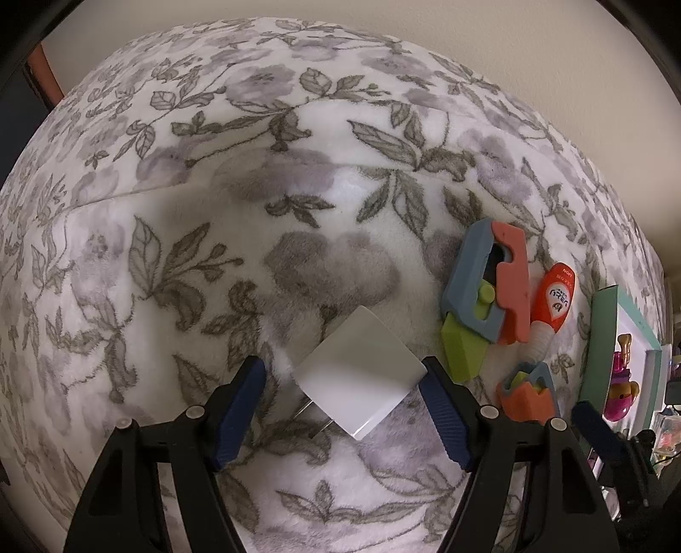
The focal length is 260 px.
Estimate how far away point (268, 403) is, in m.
0.12
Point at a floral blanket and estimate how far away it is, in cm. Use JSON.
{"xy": [237, 183], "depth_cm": 13.7}
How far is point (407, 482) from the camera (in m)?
0.11
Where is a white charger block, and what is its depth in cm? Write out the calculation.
Position in the image: (358, 375)
Edge pixels: (322, 410), (396, 336)
Size in the image = √((396 - 322)² + (410 - 336)²) = 105 px
Actual size ≈ 4.3 cm
Distance from the camera = focal length · actual size / size in the image = 260 · 4.3 / 105 = 10.6 cm
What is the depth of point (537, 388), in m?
0.11
